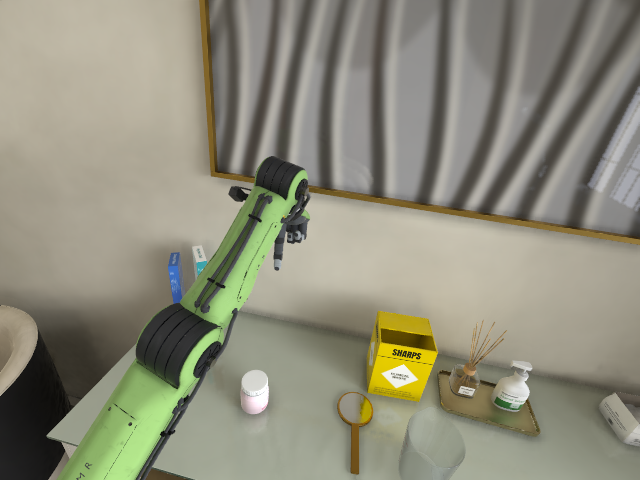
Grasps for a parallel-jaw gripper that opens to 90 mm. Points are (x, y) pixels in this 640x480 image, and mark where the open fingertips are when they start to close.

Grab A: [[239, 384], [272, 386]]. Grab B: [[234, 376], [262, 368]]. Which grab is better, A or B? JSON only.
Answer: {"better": "A", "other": "misses"}

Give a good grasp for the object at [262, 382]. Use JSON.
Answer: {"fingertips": [[237, 390], [272, 387]]}

